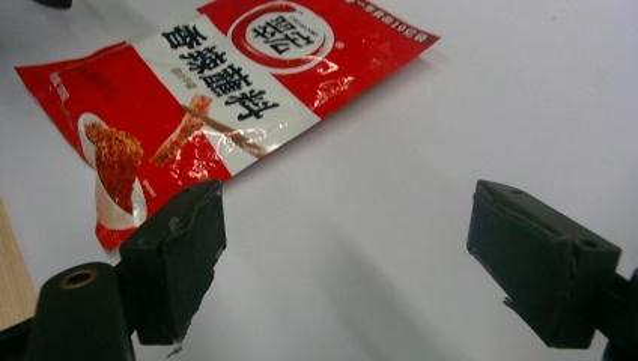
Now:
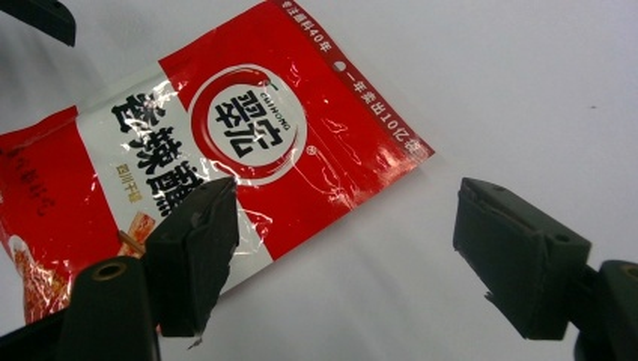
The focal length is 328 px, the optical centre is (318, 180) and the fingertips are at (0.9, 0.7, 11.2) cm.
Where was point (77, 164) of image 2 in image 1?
[136, 68]
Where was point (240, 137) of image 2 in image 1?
[277, 42]
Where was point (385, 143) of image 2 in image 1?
[397, 39]
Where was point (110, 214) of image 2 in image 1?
[171, 95]
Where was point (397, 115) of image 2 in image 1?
[404, 21]
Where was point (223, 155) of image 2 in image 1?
[264, 55]
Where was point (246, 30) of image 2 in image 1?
out of view
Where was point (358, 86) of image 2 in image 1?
[369, 8]
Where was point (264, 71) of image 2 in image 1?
[289, 4]
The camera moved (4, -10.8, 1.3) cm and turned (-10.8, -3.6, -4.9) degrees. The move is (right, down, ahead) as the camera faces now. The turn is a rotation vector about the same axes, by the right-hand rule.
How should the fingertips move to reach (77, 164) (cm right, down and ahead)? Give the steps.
Same point in image 1: (136, 68)
Lens distortion: small
With the camera's turn undone = (136, 68) rotated by (10.8, 3.6, 4.9) degrees = (160, -17)
Shift in y = -17 − 164 = -181 px
Pixels from centre = -17 − 180 = -197 px
Depth = (focal length × move down − pixels from centre × move ahead) / shift = (328 × (-10.8) − (-197) × 1.3) / (-181) = (-3542.4 − (-256.1)) / (-181) = -3286.3 / (-181) = 18.2 cm
Right of the camera = (x − centre x) × depth / focal length = (77 − 318) × 18.2 / 328 = -13.4 cm
Down from the camera = (y − centre y) × depth / focal length = (164 − 180) × 18.2 / 328 = -0.9 cm
Offset = (right, down, depth) − fingertips = (-13.4, -0.9, 18.2) − (0.9, 0.7, 11.2) = (-14.3, -1.6, 7.0) cm
If I closed now, would that point be between the fingertips? no
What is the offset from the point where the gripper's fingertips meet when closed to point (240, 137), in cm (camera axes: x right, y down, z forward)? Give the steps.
Same point in image 1: (277, 42)
Lens distortion: small
With the camera's turn undone = (277, 42) rotated by (10.8, 3.6, 4.9) degrees = (311, -40)
Shift in y = -40 − 137 = -177 px
Pixels from centre = -40 − 180 = -220 px
Depth = (focal length × move down − pixels from centre × move ahead) / shift = (328 × (-10.8) − (-220) × 1.3) / (-177) = (-3542.4 − (-286)) / (-177) = -3256.4 / (-177) = 18.4 cm
Right of the camera = (x − centre x) × depth / focal length = (240 − 318) × 18.4 / 328 = -4.4 cm
Down from the camera = (y − centre y) × depth / focal length = (137 − 180) × 18.4 / 328 = -2.4 cm
Offset = (right, down, depth) − fingertips = (-4.4, -2.4, 18.4) − (0.9, 0.7, 11.2) = (-5.3, -3.1, 7.2) cm
If I closed now, would that point be between the fingertips? no
